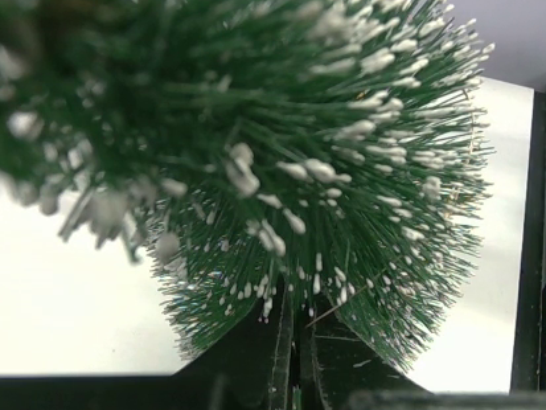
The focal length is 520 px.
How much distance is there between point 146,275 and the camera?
1.520ft

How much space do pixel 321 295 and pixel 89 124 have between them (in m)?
0.061

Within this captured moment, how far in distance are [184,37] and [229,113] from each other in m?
0.014

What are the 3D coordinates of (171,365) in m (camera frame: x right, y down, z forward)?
(-0.080, 0.127, 0.405)

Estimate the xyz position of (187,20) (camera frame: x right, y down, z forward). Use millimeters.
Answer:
(-13, -29, 83)

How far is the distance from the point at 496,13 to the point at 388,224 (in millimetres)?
702

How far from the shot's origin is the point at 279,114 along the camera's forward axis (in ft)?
0.296

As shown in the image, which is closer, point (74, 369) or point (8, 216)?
point (74, 369)

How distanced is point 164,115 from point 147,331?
1.216 ft

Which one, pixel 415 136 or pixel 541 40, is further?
pixel 541 40

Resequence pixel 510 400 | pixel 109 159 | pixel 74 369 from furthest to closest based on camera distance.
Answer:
pixel 74 369, pixel 109 159, pixel 510 400

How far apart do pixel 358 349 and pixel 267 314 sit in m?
0.025

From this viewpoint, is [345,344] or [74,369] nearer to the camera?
[345,344]

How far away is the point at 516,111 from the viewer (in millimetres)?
654

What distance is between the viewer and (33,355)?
16.07 inches

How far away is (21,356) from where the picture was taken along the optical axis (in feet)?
1.336

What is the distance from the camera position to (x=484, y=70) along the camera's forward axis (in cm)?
75.7

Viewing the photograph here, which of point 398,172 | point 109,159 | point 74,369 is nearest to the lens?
point 109,159

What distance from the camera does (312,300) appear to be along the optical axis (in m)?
0.114

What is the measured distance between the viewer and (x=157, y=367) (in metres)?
0.404

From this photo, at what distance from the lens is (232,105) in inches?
3.43

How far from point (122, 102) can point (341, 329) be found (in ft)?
0.186

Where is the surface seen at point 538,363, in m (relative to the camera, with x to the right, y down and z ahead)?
(0.220, 0.131, 0.413)
